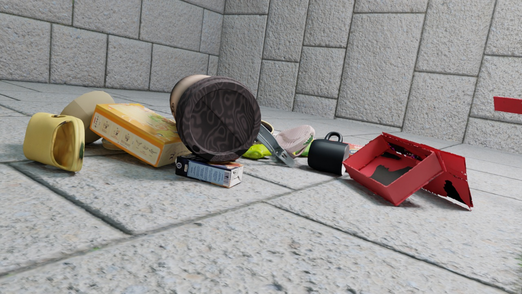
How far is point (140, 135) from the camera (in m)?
0.832
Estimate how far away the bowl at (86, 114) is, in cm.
89.0
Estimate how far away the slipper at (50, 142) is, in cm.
73.1
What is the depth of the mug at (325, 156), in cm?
100.8
